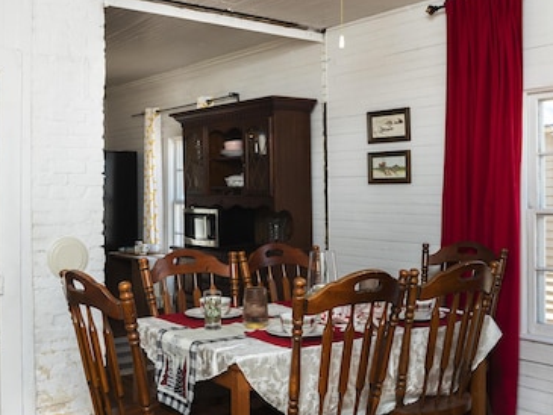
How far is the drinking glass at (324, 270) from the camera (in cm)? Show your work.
Endpoints: (315, 245), (317, 289)
Actual size ≈ 19.1 cm
Size in the image = √((317 − 315)² + (289 − 245)²) = 44 px
Focal length ≈ 700 px
Distance = focal length × actual size / size in the image = 700 × 19.1 / 44 = 303.9 cm
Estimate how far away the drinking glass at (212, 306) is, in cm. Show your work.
Endpoints: (210, 289), (215, 328)
Actual size ≈ 16.3 cm
Size in the image = √((215 − 210)² + (328 − 289)²) = 39 px
Distance = focal length × actual size / size in the image = 700 × 16.3 / 39 = 292.6 cm
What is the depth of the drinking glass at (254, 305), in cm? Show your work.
Endpoints: (256, 285), (256, 330)
Actual size ≈ 18.4 cm
Size in the image = 330 − 285 = 45 px
Distance = focal length × actual size / size in the image = 700 × 18.4 / 45 = 286.2 cm
